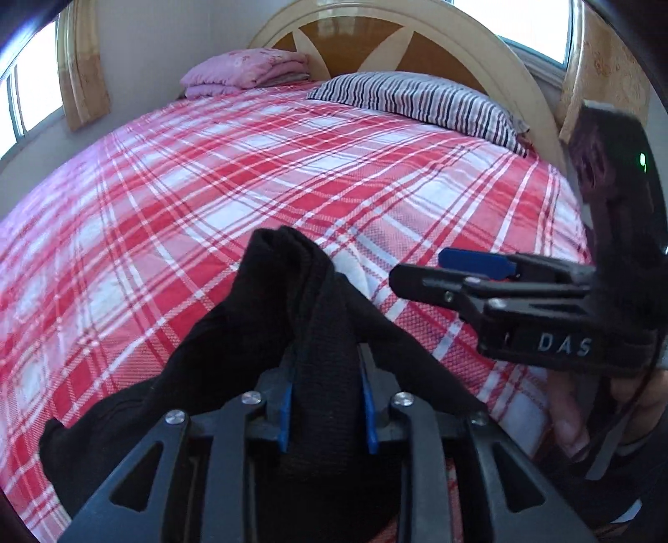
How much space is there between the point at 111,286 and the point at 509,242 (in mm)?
403

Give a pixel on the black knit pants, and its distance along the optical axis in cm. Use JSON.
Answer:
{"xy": [217, 364], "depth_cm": 12.6}

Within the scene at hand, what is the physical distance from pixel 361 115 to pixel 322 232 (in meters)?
0.46

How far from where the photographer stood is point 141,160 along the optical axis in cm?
40.1

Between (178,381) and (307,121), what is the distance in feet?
1.80

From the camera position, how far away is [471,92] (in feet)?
1.50

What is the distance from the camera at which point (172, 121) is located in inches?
23.34

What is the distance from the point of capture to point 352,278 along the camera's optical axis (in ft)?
0.63

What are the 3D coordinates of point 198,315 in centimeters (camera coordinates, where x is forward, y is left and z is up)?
(18.2, 9.9, -2.3)

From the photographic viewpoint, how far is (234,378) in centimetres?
12.6

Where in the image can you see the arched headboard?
(401,54)

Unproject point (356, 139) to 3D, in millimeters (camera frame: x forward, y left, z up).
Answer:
(404, -55, 261)

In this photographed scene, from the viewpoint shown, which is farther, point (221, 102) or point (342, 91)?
point (221, 102)

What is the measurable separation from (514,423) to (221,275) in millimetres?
247

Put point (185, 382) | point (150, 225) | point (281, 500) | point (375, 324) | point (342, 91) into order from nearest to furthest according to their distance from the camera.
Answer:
point (281, 500)
point (185, 382)
point (375, 324)
point (150, 225)
point (342, 91)

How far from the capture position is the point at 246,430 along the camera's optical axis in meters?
0.06

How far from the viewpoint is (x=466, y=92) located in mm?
453

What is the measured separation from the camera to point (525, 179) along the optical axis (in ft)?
0.92

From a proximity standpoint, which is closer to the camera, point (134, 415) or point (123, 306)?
point (134, 415)
